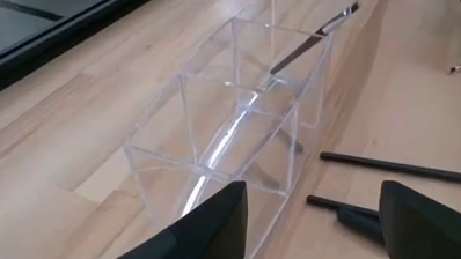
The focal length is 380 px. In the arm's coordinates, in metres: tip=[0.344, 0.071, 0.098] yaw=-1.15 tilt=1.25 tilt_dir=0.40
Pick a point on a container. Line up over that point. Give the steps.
Container: at (244, 113)
Going straight down, the gripper lands: below the image
Gap right in the image ≈ -0.035 m
Gap up in the image ≈ 0.164 m
Image right, in the arm's axes = (cos(yaw), sin(yaw)) = (cos(-1.15), sin(-1.15)) = (0.408, -0.913)
Image up, in the arm's axes = (-sin(yaw), cos(yaw)) = (0.913, 0.408)
Move = gap right × image right + gap up × image up = -0.035 × (0.408, -0.913) + 0.164 × (0.913, 0.408) = (0.135, 0.099) m
New position = tip + move = (0.344, 0.071) + (0.135, 0.099) = (0.479, 0.170) m
Distance to move = √(0.135² + 0.099²) = 0.167 m
Already lined up (within 0.02 m)? 0.167 ≥ 0.02, so no
